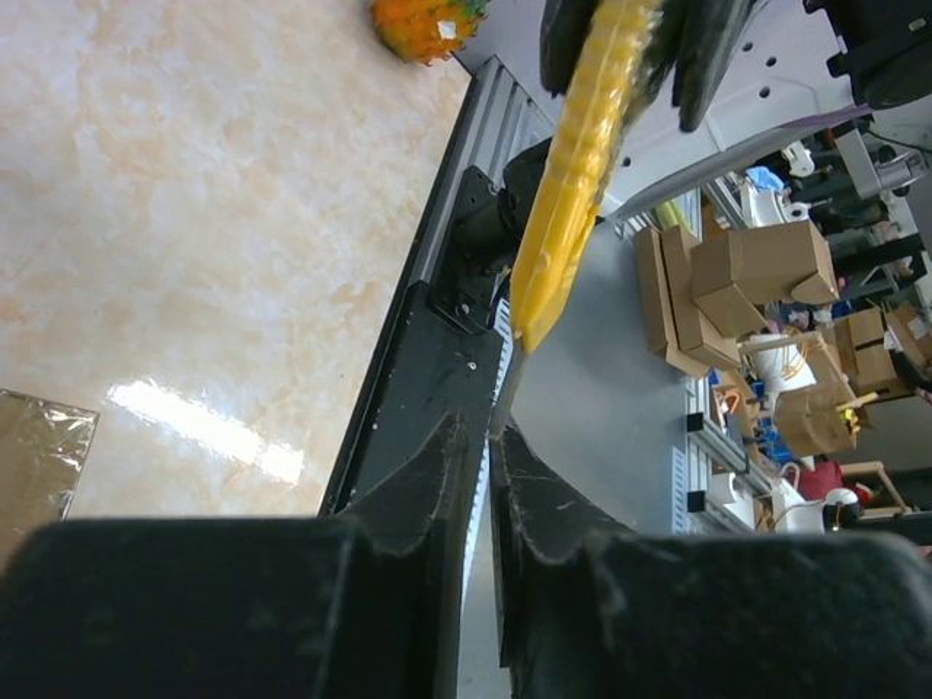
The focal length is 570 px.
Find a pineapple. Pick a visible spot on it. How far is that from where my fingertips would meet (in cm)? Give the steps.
Where the fingertips would meet: pixel (477, 423), depth ≈ 14.9 cm
Pineapple: pixel (423, 29), depth ≈ 54.6 cm
Forward = object depth - fingertip depth = 54.6 - 14.9 = 39.7 cm
Right of the fingertips ≈ -5.0 cm
Down from the fingertips ≈ -32.9 cm
Straight-line distance = sqrt(forward^2 + right^2 + down^2) = sqrt(39.7^2 + (-5.0)^2 + (-32.9)^2) = 51.8 cm
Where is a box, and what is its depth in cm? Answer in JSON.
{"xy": [701, 341], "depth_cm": 80.1}
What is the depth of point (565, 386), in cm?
64.3
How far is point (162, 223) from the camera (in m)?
0.363
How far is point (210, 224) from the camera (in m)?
0.388
